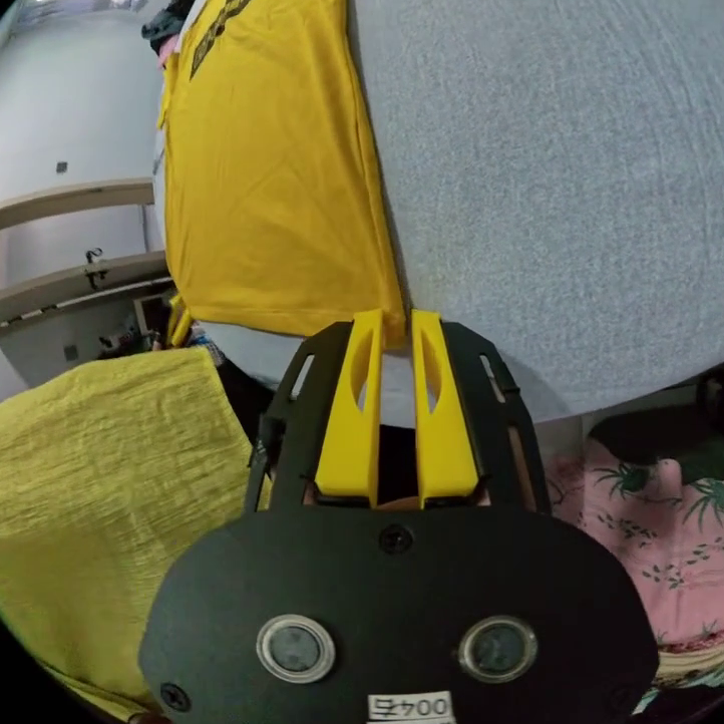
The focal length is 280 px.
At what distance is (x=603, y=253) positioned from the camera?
117mm

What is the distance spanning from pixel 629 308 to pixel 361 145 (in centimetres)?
23.7

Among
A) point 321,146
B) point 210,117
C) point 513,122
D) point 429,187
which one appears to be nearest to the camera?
point 513,122

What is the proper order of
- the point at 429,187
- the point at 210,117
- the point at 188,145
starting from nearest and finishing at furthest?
the point at 429,187
the point at 210,117
the point at 188,145

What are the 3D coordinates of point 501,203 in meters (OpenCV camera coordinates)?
(0.090, -0.103, 0.147)

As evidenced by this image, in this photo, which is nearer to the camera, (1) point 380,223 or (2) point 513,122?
(2) point 513,122

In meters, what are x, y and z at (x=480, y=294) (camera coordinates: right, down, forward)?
(0.083, -0.047, 0.179)

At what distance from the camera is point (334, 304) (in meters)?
0.273

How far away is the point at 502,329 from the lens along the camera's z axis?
17.7cm

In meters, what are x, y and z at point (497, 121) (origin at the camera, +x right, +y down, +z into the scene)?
(0.085, -0.157, 0.125)

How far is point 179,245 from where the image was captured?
0.569 metres

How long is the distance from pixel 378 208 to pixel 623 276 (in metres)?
0.185

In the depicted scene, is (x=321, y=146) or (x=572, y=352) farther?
(x=321, y=146)

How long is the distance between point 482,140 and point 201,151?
544mm

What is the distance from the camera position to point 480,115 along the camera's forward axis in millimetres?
130

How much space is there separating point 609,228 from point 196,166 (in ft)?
2.161

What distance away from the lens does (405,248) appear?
0.206 metres

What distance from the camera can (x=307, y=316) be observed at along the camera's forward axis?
0.985ft

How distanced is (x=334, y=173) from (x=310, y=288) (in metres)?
0.119

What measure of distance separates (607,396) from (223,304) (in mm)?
526

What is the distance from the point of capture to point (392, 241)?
0.212 meters

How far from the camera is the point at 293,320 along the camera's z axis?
0.318m
